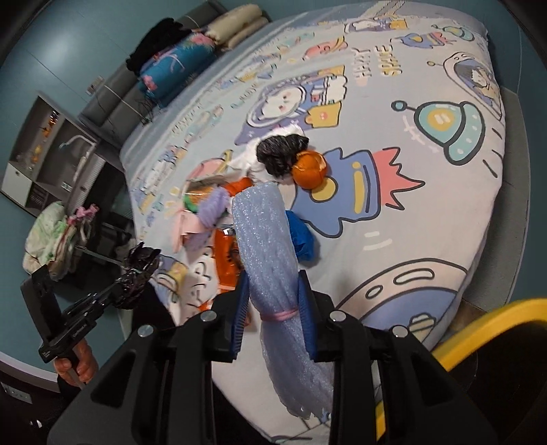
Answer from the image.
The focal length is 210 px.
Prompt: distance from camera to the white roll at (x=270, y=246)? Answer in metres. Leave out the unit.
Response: 0.114

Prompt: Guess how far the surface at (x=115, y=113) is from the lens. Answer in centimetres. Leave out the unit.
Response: 129.8

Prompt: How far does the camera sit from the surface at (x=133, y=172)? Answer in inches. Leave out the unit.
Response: 35.4

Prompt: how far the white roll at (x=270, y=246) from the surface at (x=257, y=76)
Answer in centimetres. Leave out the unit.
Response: 72.2

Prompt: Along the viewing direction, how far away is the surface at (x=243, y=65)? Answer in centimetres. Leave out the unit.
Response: 77.7

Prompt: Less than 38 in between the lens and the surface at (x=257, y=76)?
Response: yes

